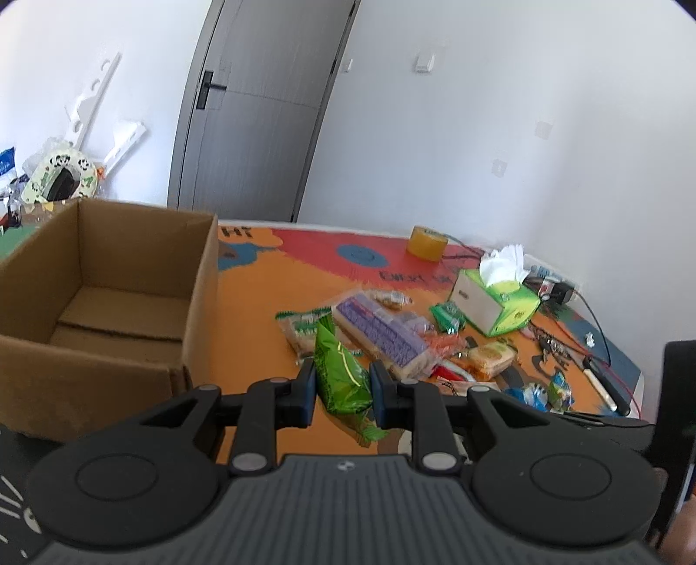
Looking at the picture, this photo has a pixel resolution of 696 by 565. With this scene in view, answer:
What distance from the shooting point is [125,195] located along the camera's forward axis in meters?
1.475

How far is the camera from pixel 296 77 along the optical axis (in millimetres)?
1611

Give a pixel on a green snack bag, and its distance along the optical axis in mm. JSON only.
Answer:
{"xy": [341, 376], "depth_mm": 130}

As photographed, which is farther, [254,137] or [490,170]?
[254,137]

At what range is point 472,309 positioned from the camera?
449mm

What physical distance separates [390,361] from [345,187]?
1459 millimetres

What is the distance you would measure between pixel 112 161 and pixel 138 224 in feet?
5.069

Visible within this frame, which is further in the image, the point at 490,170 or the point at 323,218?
the point at 323,218

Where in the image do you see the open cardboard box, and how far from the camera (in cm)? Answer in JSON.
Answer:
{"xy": [104, 286], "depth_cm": 27.1}

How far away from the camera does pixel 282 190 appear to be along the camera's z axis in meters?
1.997

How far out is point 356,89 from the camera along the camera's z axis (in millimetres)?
1519

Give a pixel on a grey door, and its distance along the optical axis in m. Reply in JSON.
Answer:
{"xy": [257, 109], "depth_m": 1.620}

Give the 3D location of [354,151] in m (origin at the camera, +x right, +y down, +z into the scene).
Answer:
(0.046, -0.707, 1.553)

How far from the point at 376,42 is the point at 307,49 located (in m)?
0.442

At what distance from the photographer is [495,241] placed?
930 millimetres

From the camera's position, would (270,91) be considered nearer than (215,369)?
No

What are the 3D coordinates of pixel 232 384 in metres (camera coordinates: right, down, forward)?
(-0.092, 0.077, 0.246)

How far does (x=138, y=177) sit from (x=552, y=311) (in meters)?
1.952

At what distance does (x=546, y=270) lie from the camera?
28.47 inches

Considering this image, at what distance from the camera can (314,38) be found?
150.2 centimetres
